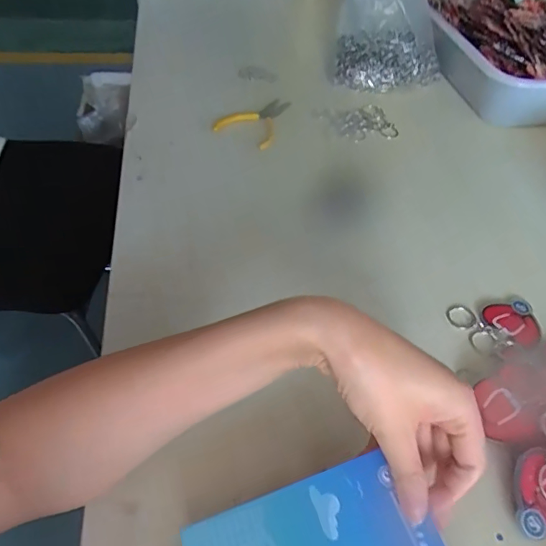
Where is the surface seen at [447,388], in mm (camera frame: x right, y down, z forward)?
(92, 61, 248)

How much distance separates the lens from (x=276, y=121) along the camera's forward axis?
61.1cm

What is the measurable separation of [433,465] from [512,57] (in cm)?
56.2

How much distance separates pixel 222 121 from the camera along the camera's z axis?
0.573 m

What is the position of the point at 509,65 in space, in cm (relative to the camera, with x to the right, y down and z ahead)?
(31.1, -27.3, 61.5)

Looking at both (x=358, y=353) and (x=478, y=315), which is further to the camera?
(x=478, y=315)

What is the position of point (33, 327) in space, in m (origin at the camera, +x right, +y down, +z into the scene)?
(-0.404, 0.091, 0.788)

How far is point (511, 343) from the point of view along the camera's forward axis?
39.5 cm

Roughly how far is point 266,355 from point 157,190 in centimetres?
30.0

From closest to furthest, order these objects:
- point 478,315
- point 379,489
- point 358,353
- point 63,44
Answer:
point 358,353
point 379,489
point 478,315
point 63,44

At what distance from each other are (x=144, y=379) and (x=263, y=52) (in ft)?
2.760

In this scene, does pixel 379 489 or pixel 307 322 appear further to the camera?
pixel 379 489

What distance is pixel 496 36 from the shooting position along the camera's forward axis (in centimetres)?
62.9

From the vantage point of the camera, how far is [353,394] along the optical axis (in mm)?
248

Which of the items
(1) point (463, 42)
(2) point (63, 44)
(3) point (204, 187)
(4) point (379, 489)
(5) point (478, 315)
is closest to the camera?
(4) point (379, 489)

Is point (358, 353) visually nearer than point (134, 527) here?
Yes

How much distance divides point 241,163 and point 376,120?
0.709ft

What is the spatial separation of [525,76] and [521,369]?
0.409 metres

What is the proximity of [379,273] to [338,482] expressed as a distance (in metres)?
0.247

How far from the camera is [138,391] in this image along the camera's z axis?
26.2cm

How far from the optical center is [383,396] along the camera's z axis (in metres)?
0.247

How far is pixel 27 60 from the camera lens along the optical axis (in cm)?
174.8

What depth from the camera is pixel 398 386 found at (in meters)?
0.246
